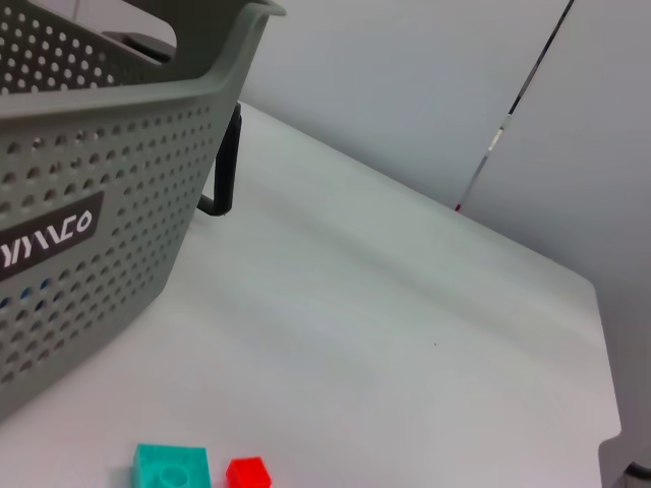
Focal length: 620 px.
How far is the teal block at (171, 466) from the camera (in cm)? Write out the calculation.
Real size: about 3.1 cm
Edge pixels: (133, 466), (208, 466)
Size in the image = 208 - 133 = 75 px
Distance from the camera = focal length * real size / size in the image = 620 * 3.1 / 75 = 25.6 cm
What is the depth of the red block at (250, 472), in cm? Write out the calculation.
Real size: about 1.8 cm
Edge pixels: (227, 472), (267, 472)
Size in the image = 267 - 227 = 40 px
Distance from the camera = focal length * real size / size in the image = 620 * 1.8 / 40 = 27.9 cm
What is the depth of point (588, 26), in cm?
78.3
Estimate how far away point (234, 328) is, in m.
0.399
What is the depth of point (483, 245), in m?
0.771
